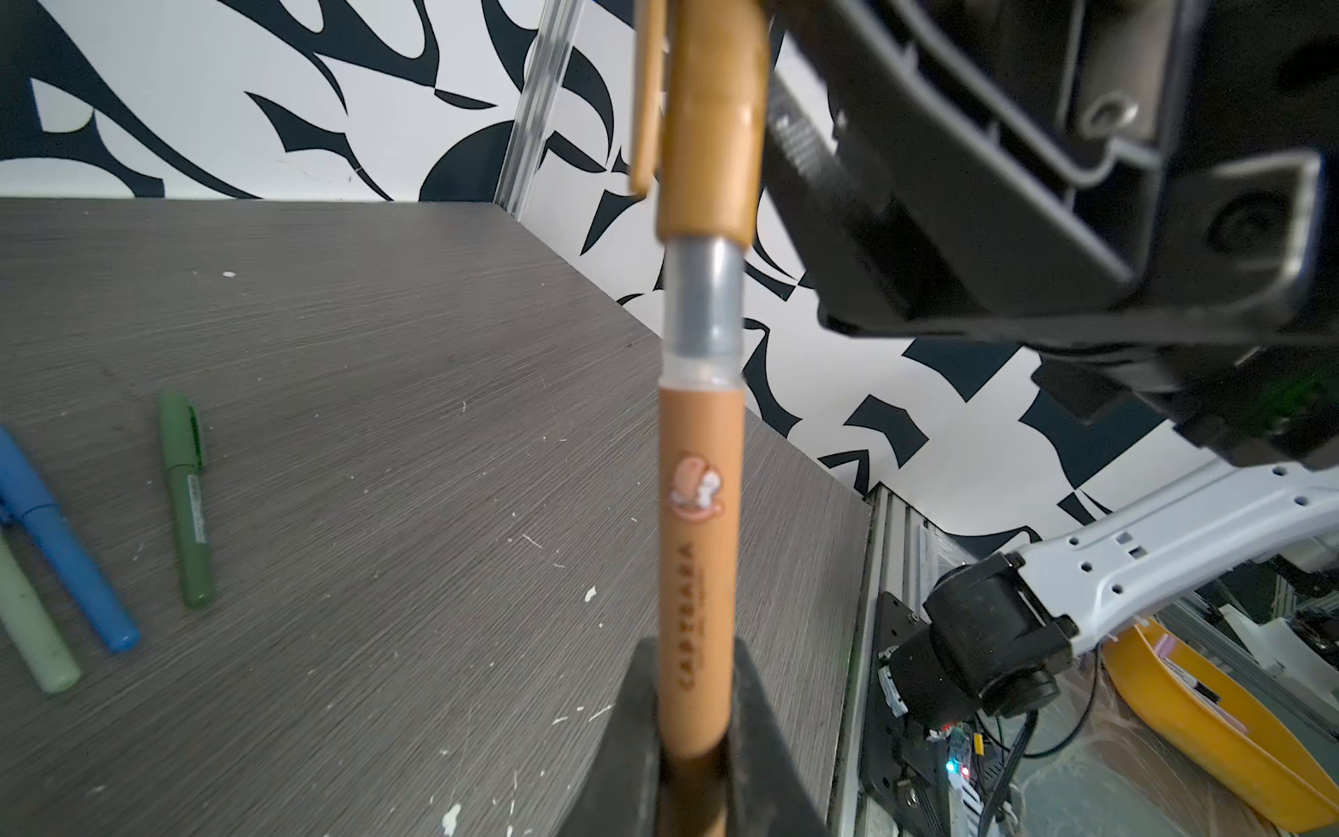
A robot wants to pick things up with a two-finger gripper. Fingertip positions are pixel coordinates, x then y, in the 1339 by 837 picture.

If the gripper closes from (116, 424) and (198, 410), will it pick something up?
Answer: No

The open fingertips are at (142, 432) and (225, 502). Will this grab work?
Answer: No

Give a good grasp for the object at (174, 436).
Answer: [[135, 502], [229, 486]]

